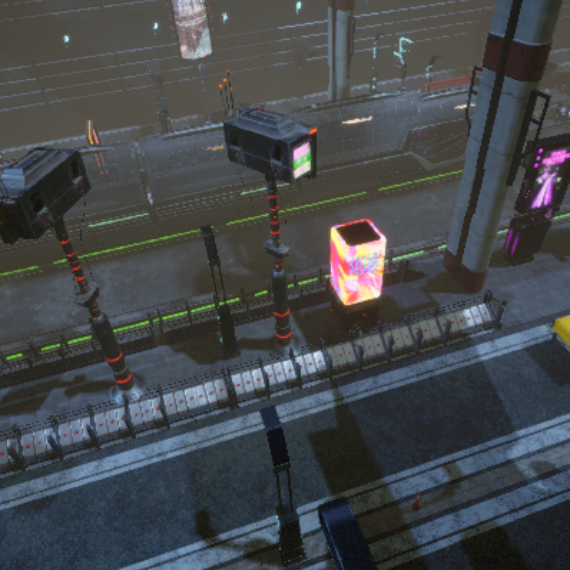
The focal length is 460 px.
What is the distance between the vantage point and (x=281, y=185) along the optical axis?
25.6 meters

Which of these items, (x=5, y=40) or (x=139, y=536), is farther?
(x=5, y=40)

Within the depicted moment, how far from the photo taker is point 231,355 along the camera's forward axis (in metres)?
18.3

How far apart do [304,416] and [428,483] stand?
4.38 metres

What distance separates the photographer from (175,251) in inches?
1018

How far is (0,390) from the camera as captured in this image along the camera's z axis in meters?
17.8

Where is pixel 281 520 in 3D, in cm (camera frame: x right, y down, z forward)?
(-12, 563, 1148)

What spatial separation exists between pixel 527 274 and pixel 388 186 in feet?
35.8

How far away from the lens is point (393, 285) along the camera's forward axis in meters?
21.2

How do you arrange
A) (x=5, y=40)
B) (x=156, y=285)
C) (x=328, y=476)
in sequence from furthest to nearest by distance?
1. (x=5, y=40)
2. (x=156, y=285)
3. (x=328, y=476)

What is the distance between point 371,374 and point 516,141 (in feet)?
31.9

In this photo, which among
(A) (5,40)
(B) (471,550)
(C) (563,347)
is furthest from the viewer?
(A) (5,40)

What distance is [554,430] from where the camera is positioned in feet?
51.4

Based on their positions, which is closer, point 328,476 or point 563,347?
point 328,476

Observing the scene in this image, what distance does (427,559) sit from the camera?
1305 centimetres

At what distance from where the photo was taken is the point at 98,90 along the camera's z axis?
34973 millimetres

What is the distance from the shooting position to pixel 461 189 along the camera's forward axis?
747 inches

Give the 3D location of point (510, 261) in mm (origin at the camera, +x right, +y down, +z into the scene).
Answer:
(10496, -1192, 21856)

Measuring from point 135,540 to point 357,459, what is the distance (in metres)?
7.07

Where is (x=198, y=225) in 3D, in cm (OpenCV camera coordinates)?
(-499, -347, 2581)

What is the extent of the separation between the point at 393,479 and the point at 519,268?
1223 centimetres

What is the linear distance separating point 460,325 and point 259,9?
3022cm

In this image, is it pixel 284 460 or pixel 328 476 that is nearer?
pixel 284 460
